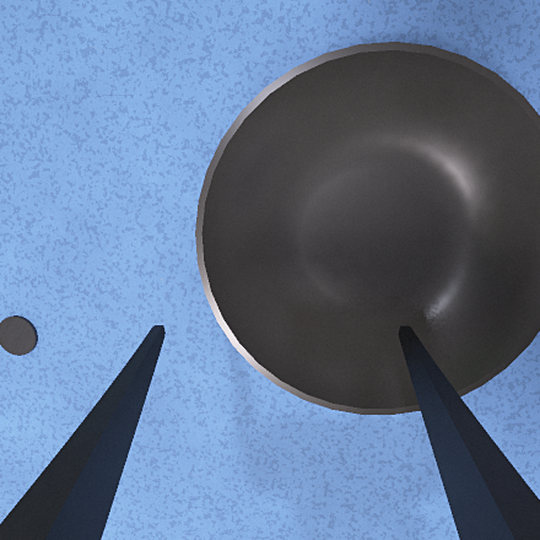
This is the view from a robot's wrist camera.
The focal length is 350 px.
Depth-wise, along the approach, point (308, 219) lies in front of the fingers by 6.7 cm.
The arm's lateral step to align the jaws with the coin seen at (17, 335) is 14.7 cm left.
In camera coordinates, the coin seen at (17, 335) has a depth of 19.5 cm.
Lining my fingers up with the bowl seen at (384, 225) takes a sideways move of 4.9 cm right.
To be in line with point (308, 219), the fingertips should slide 1.3 cm right.
